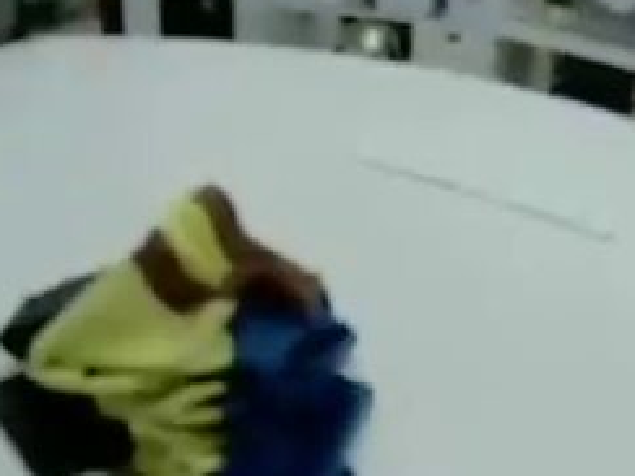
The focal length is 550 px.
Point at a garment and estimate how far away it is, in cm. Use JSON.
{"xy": [180, 375], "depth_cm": 22.4}
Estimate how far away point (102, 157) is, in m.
0.608
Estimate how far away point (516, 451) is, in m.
0.238
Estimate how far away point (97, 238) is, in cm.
43.4
